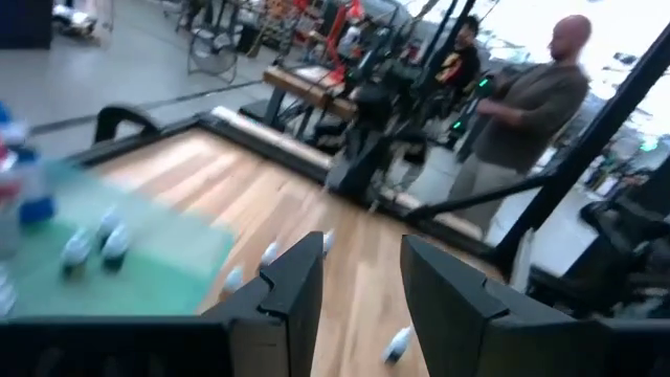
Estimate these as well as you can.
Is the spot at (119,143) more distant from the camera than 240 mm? yep
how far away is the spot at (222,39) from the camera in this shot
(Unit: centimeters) The spot at (222,39) sits about 426.5 cm away.
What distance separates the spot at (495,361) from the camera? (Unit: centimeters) It's about 5.7 cm away.
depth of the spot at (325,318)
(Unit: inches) Estimated at 16.1 in.
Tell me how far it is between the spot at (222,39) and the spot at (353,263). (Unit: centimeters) That's roughly 450.1 cm.
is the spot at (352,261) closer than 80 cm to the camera yep
